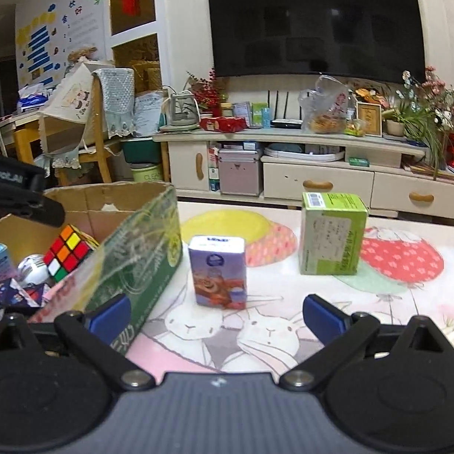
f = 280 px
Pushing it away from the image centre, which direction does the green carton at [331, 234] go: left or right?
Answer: Right
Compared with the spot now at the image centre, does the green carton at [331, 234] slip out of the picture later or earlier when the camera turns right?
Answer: Later
